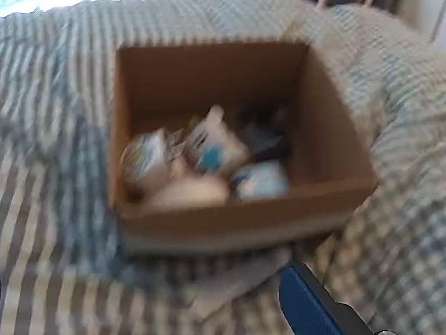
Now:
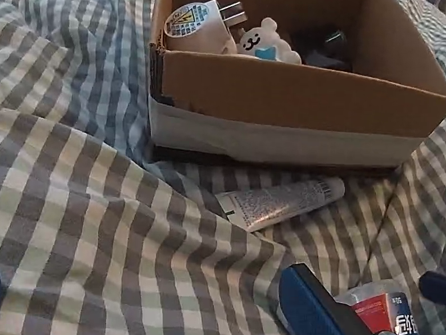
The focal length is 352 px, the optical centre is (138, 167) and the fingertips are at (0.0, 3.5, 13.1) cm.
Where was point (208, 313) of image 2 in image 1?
out of view
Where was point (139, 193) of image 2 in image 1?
[120, 309]
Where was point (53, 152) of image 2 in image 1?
[54, 296]
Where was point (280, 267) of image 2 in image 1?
out of view
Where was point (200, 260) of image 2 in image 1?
out of view
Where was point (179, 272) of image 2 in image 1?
out of view
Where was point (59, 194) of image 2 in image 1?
[66, 334]
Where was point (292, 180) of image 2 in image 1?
[244, 259]
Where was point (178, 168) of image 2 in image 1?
[149, 267]
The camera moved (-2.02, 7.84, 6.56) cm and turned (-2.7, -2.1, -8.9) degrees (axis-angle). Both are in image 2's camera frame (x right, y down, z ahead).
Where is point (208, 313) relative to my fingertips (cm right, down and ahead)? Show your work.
Match in image 1: out of view, so can't triangulate
Depth ≈ 15.3 cm
Right of the camera ≈ 3.2 cm
Down from the camera ≈ 6.8 cm
From the fingertips = (right, down, depth) - fingertips = (3.2, 6.8, 15.3) - (0.0, 3.5, 13.1) = (3.2, 3.3, 2.2) cm
If I closed now, would that point be between the fingertips? no
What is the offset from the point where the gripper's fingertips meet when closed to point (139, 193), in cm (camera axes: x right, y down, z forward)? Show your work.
Match in image 1: (120, 309)
Lens distortion: too large to triangulate
Depth ≈ 19.4 cm
Right of the camera = (x - centre x) · depth / focal length = (139 - 138) · 19.4 / 352 = 0.1 cm
Down from the camera = (y - centre y) · depth / focal length = (193 - 167) · 19.4 / 352 = 1.4 cm
From the fingertips = (right, down, depth) - fingertips = (0.1, 1.4, 19.4) - (0.0, 3.5, 13.1) = (0.1, -2.1, 6.3) cm
If I closed now, would that point be between the fingertips? no
